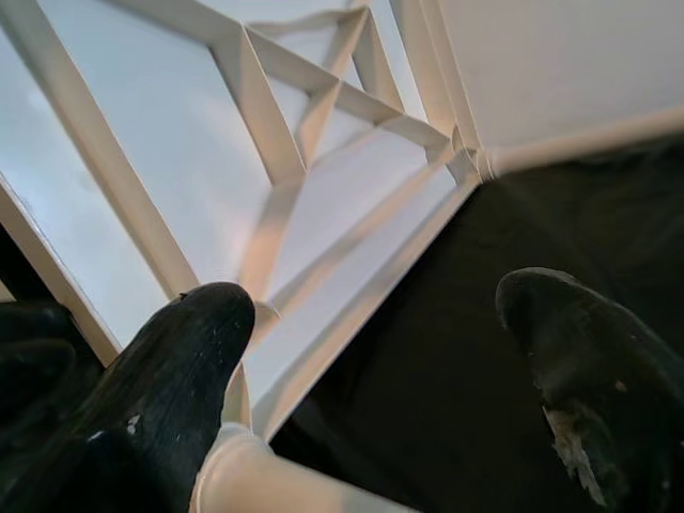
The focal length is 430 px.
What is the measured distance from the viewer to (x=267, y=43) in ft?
0.954

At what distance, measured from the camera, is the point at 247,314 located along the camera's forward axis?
98 millimetres

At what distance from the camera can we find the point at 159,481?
0.062 m

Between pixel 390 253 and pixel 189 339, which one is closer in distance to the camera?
pixel 189 339

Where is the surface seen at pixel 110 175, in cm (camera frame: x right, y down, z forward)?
(-12.3, -3.8, 22.5)

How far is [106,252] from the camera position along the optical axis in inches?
8.67

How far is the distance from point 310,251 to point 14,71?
0.681ft

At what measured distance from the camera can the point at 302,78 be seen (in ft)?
1.100

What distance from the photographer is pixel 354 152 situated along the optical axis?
396 millimetres

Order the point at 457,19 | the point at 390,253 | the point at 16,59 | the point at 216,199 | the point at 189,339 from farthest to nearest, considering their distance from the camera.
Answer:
1. the point at 457,19
2. the point at 390,253
3. the point at 216,199
4. the point at 16,59
5. the point at 189,339

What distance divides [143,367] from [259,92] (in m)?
0.264

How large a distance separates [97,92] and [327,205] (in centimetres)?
18.3

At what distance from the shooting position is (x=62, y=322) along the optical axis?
16.1 centimetres

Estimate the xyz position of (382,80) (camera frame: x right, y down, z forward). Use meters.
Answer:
(0.037, -0.169, 0.432)

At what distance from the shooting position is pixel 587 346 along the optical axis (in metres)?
0.072

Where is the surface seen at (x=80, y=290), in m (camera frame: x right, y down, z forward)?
(-0.125, 0.020, 0.202)

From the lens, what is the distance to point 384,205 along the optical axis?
16.70 inches

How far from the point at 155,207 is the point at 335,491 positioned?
0.168 meters

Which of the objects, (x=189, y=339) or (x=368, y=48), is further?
(x=368, y=48)

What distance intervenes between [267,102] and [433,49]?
1.030ft

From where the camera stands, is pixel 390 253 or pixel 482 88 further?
pixel 482 88

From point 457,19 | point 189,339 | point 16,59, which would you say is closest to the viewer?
point 189,339

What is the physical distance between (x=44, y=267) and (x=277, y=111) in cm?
17.2
